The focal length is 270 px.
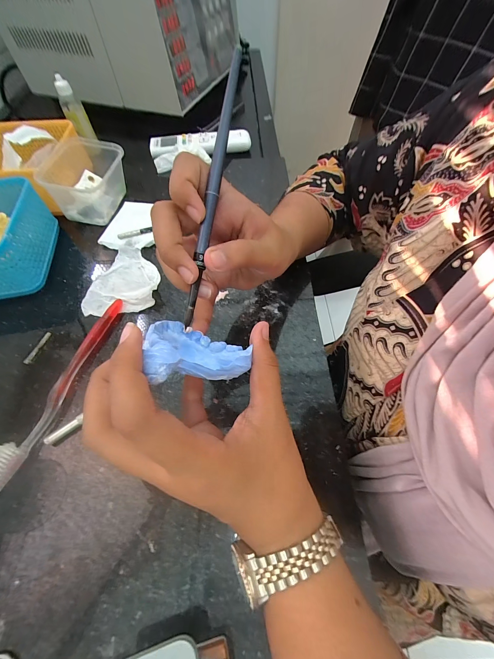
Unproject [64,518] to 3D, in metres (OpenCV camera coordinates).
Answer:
(-0.135, 0.140, 0.199)

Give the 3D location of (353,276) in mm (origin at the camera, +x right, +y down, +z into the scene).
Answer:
(169, -85, 427)

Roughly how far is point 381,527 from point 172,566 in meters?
0.154

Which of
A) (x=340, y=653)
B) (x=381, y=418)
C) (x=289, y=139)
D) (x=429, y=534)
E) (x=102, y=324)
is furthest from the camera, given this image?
(x=289, y=139)

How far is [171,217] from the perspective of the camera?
162 millimetres

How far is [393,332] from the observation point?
8.09 inches

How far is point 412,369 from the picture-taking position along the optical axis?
0.591ft

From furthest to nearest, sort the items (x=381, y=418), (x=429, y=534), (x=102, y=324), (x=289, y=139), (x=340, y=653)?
1. (x=289, y=139)
2. (x=102, y=324)
3. (x=381, y=418)
4. (x=429, y=534)
5. (x=340, y=653)

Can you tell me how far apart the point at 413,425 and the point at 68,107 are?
0.650 metres

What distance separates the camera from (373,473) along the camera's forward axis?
0.211 meters

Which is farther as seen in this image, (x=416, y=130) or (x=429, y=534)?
(x=416, y=130)

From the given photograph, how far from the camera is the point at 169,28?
0.460 meters

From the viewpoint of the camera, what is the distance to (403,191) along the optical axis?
0.225m

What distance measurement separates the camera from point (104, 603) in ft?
0.574

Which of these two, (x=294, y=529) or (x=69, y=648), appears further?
(x=69, y=648)

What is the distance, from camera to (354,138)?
0.813 metres

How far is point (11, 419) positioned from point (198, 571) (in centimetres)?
20.1

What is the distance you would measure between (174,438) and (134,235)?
0.313m

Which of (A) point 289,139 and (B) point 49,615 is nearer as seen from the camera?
(B) point 49,615

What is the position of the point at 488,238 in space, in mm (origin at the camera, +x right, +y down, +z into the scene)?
(148, -56, 165)

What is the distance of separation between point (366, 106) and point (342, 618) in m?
0.971

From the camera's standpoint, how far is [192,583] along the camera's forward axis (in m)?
0.179

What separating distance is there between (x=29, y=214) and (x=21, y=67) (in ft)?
1.567
